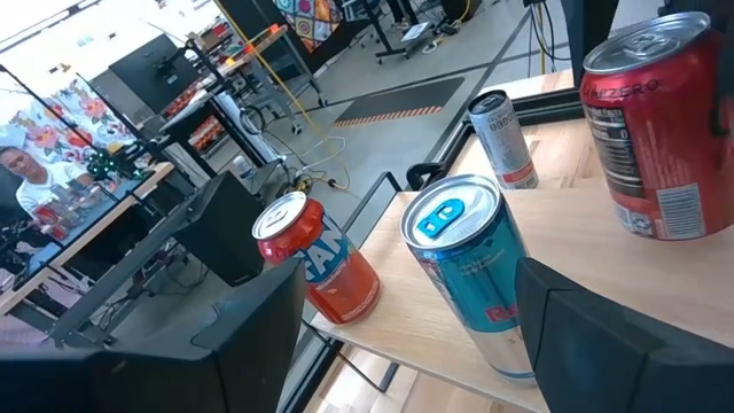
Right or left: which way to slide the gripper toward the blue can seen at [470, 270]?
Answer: Right
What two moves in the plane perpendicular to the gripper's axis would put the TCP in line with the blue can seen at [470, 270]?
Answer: Right: 3.6cm, down: 2.9cm
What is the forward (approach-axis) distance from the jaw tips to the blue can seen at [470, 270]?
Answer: 5.4cm
